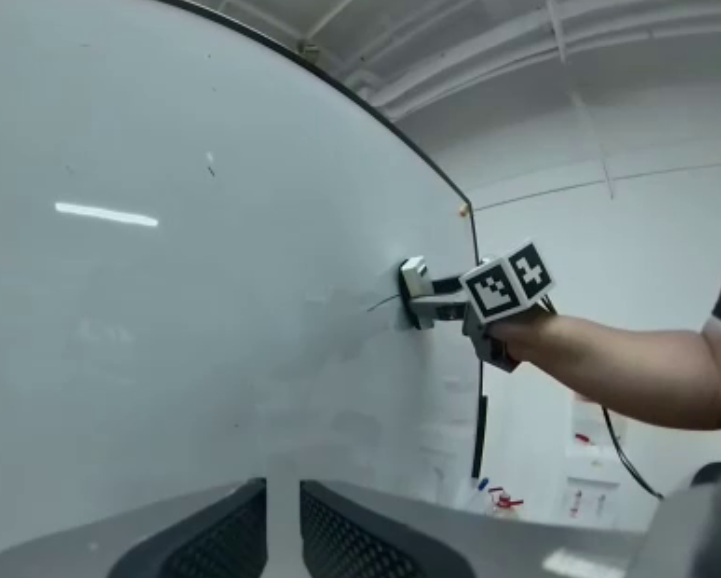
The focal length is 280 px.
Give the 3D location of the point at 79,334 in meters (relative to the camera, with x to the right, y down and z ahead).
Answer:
(-0.201, 0.025, 0.137)

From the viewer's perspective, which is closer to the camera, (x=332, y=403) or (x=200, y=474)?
(x=200, y=474)

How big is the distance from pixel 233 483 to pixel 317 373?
15.3cm

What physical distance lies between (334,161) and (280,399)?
338mm

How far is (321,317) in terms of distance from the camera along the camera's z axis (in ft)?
1.094

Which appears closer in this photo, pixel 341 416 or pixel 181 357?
pixel 181 357

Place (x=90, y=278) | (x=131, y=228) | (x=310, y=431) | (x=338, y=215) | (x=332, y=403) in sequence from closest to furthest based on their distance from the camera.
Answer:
(x=90, y=278)
(x=131, y=228)
(x=310, y=431)
(x=332, y=403)
(x=338, y=215)

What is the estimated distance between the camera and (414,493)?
0.463m

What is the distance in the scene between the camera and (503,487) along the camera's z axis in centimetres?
133.6

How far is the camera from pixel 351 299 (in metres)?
0.382

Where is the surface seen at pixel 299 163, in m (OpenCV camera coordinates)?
(-0.071, -0.163, 0.352)

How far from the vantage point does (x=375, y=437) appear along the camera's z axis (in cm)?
38.4

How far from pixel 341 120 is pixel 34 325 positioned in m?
0.491

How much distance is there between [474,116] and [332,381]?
235.2cm

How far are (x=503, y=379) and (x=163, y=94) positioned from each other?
178.8 centimetres

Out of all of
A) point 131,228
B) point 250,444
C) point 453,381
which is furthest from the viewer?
point 453,381

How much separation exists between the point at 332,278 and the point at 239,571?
32.0 centimetres

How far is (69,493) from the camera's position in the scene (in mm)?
98

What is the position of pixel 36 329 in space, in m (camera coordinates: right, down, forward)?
(-0.221, 0.017, 0.112)

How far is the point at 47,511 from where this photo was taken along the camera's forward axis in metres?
0.079

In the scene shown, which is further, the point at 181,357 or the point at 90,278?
the point at 181,357

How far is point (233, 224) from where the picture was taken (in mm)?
262

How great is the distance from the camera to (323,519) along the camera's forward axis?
76 mm
